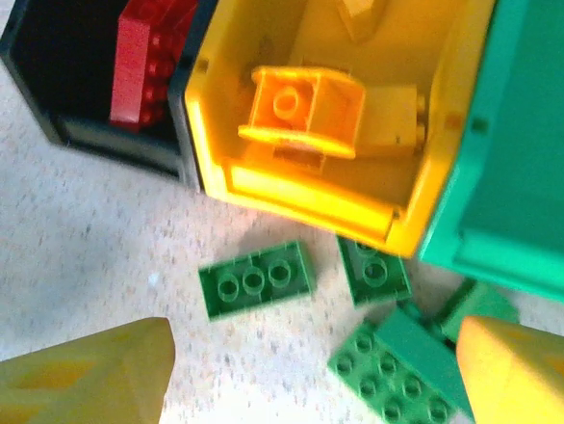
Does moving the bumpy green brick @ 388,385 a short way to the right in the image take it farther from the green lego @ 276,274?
yes
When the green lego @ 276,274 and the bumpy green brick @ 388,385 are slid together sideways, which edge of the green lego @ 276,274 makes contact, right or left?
right
